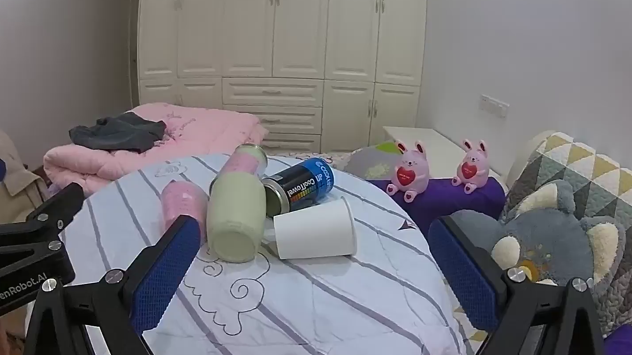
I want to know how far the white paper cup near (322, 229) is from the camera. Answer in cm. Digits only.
28.3
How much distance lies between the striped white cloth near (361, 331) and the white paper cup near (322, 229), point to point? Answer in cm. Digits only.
11.8
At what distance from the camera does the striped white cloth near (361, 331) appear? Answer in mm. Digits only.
202
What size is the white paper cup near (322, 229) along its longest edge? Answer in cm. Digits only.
8.5
